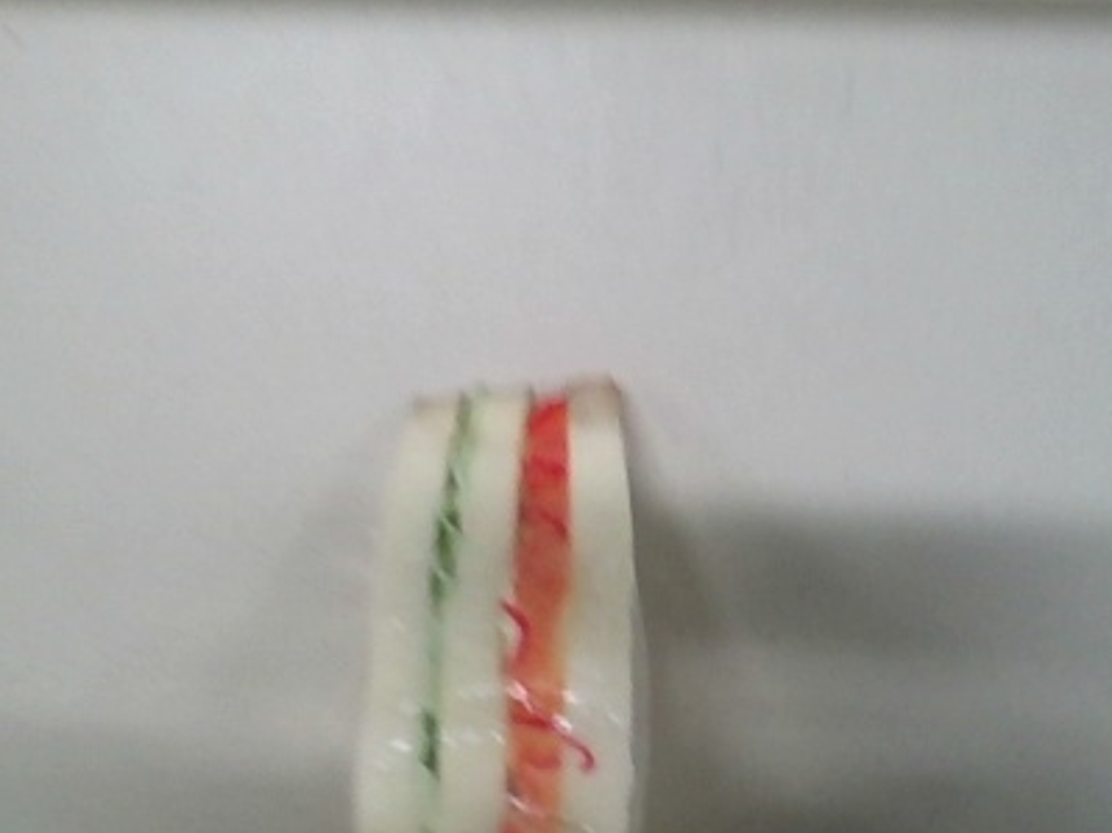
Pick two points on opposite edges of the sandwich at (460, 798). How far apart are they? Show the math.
Real size: about 4.8 cm
Edge pixels: (352, 798), (636, 798)
Size in pixels = 636 - 352 = 284 px
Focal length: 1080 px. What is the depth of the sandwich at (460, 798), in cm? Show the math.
Depth = focal length * real size / size in pixels = 1080 * 4.8 / 284 = 18.3 cm
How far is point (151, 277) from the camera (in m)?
0.241
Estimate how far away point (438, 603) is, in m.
0.190
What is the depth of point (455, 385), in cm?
24.0
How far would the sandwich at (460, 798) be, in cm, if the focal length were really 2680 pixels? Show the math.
Depth = focal length * real size / size in pixels = 2680 * 4.8 / 284 = 45.3 cm
